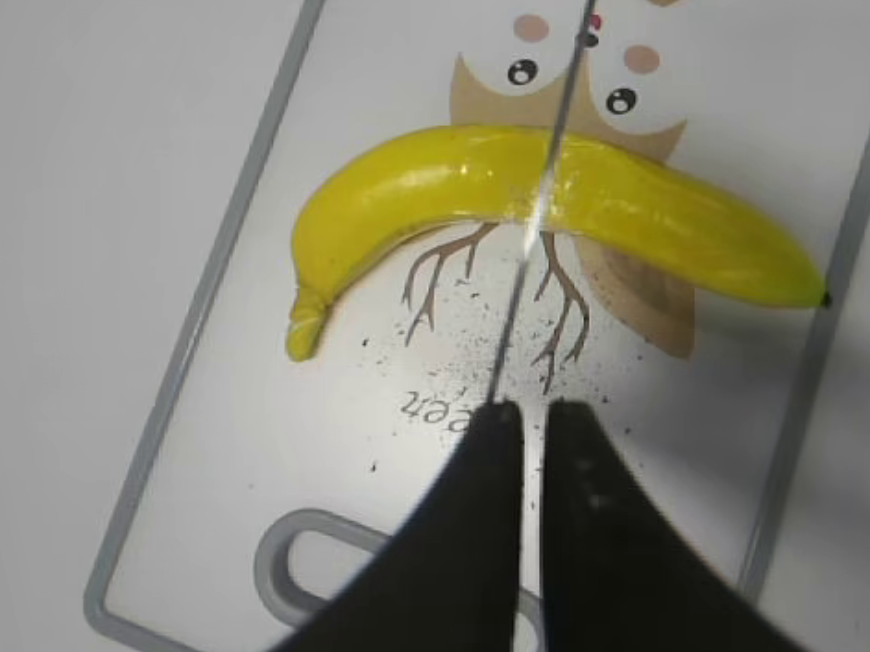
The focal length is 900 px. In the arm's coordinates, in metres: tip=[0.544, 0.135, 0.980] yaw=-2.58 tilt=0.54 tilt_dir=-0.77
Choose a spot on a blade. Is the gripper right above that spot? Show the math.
Blade: pixel (553, 161)
Spot straight below the gripper: (602, 418)
Offset right in the picture ≈ -0.014 m
Offset up in the picture ≈ 0.085 m
Picture right, in the arm's axes = (cos(yaw), sin(yaw)) = (cos(-2.58), sin(-2.58)) = (-0.846, -0.533)
Picture up, in the arm's axes = (-sin(yaw), cos(yaw)) = (0.533, -0.846)
Move = offset right × picture right + offset up × picture up = -0.014 × (-0.846, -0.533) + 0.085 × (0.533, -0.846) = (0.057, -0.064) m
Target = tip + move = (0.544, 0.135) + (0.057, -0.064) = (0.601, 0.071) m
Distance to move = √(0.057² + (-0.064)²) = 0.086 m
Lined up (within 0.02 m)? 0.086 ≥ 0.02, so no
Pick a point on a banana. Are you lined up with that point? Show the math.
Banana: pixel (425, 180)
Spot straight below the gripper: (602, 418)
Offset right in the picture ≈ -0.057 m
Offset up in the picture ≈ 0.078 m
Picture right, in the arm's axes = (cos(yaw), sin(yaw)) = (cos(-2.58), sin(-2.58)) = (-0.846, -0.533)
Picture up, in the arm's axes = (-sin(yaw), cos(yaw)) = (0.533, -0.846)
Move = offset right × picture right + offset up × picture up = -0.057 × (-0.846, -0.533) + 0.078 × (0.533, -0.846) = (0.090, -0.036) m
Target = tip + move = (0.544, 0.135) + (0.090, -0.036) = (0.634, 0.099) m
Distance to move = √(0.090² + (-0.036)²) = 0.097 m
Lined up (within 0.02 m)? 0.097 ≥ 0.02, so no
